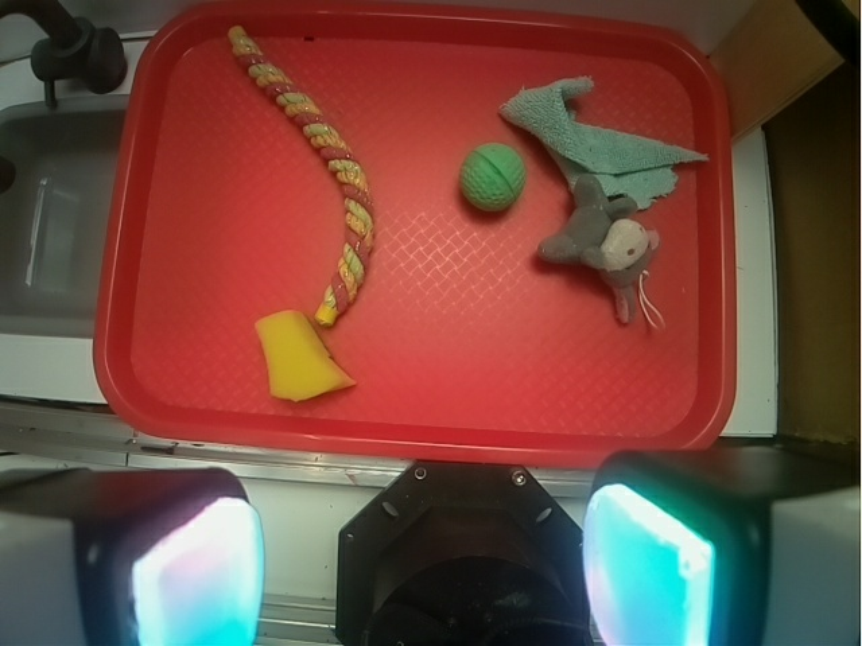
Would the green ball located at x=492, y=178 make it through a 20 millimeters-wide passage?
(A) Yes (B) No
B
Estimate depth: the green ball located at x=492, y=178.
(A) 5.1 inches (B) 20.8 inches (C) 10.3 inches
C
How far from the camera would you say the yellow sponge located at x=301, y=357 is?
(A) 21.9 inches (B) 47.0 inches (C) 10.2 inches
C
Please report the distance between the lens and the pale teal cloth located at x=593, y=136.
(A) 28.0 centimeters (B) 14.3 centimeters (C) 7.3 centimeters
A
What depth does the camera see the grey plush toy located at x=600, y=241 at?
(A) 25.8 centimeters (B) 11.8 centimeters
A
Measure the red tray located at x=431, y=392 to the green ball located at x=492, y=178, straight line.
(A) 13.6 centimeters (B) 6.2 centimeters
A
